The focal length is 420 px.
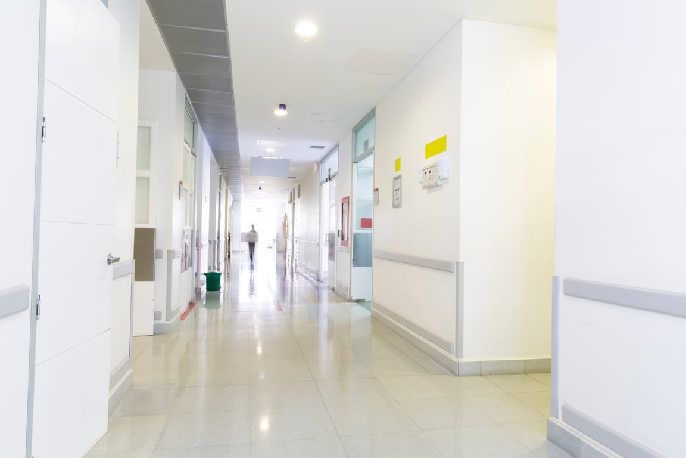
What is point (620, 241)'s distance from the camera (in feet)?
7.04

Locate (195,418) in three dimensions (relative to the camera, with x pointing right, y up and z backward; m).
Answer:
(-1.00, -1.28, -2.88)

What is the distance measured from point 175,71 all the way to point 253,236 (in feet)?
46.1

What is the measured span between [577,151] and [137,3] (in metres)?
3.43

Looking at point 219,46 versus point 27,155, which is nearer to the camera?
point 27,155

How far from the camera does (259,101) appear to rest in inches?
256

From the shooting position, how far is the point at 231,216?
73.4 feet

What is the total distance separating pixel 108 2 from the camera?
2.85 meters

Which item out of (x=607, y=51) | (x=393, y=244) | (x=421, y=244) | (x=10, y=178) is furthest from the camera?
(x=393, y=244)

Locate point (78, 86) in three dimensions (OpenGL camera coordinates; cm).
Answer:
(-139, 75, -224)

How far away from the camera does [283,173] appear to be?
1127 cm

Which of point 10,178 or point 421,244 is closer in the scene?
point 10,178

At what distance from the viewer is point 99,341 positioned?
256 centimetres

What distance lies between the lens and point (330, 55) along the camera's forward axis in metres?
4.80

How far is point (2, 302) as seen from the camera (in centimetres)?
163

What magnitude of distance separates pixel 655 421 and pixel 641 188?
108 cm

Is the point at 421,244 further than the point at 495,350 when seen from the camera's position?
Yes

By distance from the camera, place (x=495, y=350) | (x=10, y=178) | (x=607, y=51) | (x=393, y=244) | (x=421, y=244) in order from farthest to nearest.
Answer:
(x=393, y=244) > (x=421, y=244) > (x=495, y=350) > (x=607, y=51) > (x=10, y=178)

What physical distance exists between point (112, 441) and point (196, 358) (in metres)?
1.71

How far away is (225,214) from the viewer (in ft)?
52.6

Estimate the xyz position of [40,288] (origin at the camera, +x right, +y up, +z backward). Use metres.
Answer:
(-1.39, -0.27, -1.96)

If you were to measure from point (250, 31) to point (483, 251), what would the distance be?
10.4ft

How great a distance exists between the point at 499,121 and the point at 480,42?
0.76 m
